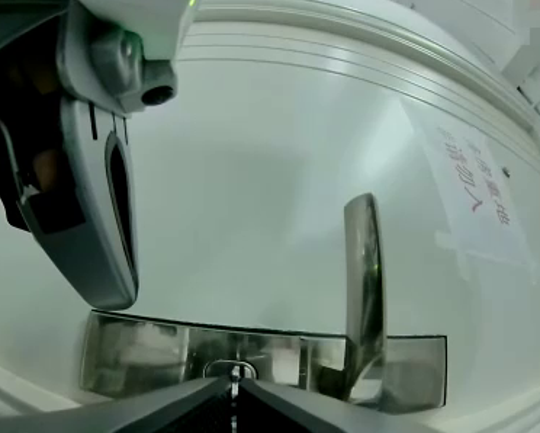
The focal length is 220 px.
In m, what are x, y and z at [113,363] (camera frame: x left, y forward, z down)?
(0.121, 0.118, 0.109)

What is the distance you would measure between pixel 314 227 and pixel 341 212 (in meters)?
0.036

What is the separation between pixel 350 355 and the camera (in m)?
0.102

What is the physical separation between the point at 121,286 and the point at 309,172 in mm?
209

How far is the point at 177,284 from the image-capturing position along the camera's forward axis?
163mm

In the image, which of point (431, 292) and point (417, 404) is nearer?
point (417, 404)

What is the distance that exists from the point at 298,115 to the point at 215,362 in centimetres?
29.8

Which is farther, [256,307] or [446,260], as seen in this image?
[446,260]

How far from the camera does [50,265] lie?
0.487 ft

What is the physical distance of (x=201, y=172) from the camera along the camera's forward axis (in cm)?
22.4

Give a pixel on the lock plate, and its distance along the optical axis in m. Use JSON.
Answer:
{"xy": [134, 353], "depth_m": 0.125}

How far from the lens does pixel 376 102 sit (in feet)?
1.135

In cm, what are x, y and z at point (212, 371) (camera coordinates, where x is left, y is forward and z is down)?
(4.1, 12.9, 11.1)

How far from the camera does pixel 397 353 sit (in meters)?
0.153

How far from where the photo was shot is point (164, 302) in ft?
0.504

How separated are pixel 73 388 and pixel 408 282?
32.1 cm

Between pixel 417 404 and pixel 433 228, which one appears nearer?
pixel 417 404

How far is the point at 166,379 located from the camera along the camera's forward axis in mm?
119
